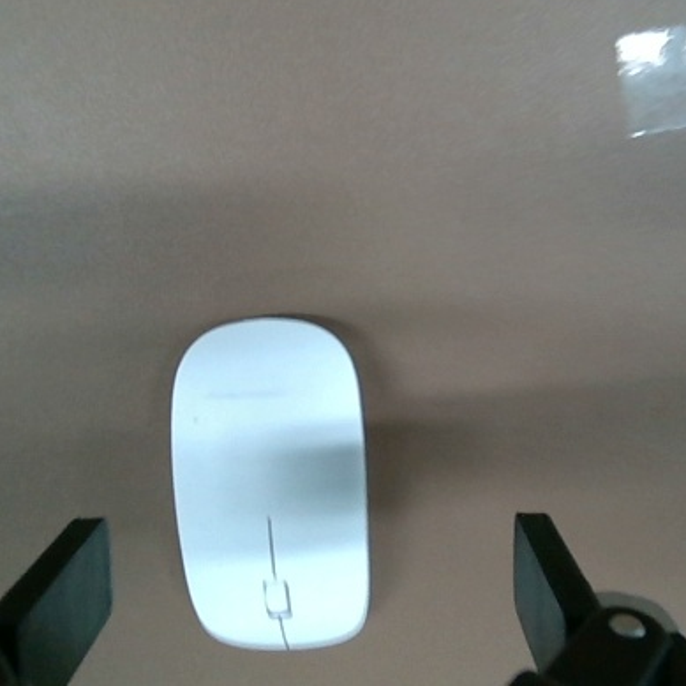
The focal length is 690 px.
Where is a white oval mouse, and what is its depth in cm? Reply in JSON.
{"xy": [268, 422], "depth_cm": 21.6}
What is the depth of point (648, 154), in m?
0.210
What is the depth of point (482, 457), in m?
0.231
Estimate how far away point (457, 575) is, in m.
0.240
